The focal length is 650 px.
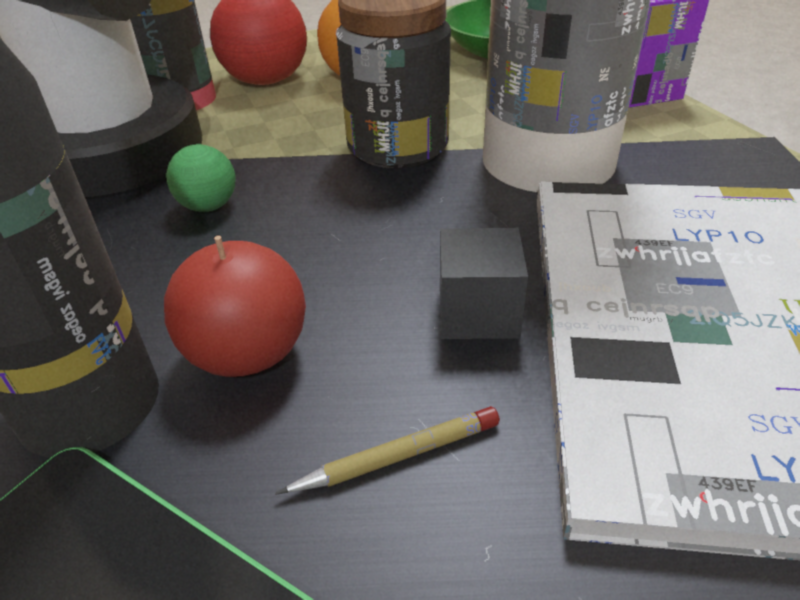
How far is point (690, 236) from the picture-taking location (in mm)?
340

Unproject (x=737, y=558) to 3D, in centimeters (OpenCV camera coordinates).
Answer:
(11.6, 8.9, 22.2)

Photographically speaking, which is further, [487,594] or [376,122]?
[376,122]

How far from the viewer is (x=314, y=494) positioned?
24.7 cm

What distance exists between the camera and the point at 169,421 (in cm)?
27.6

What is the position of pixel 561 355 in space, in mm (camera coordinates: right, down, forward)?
(69, 24, 278)

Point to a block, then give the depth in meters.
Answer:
(482, 283), 0.285 meters

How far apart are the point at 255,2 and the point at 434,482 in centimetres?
40.9

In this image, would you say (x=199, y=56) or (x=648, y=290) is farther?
(x=199, y=56)

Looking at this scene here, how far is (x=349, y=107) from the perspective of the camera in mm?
416

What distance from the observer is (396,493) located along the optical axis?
0.806ft

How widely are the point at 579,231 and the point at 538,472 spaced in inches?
5.80

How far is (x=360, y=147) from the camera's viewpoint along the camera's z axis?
16.81 inches

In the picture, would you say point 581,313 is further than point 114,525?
Yes

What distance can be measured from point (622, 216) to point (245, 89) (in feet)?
1.116

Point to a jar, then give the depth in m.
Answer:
[395,79], 0.388 m

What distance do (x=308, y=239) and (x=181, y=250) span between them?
72 millimetres

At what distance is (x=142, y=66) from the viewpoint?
432mm

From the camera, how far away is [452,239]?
1.001 feet
